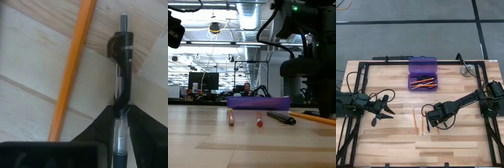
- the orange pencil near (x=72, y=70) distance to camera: 3.5 inches.
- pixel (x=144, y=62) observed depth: 3.3 inches.
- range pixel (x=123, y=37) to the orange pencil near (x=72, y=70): 1.3 inches.
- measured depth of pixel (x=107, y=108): 3.7 inches.
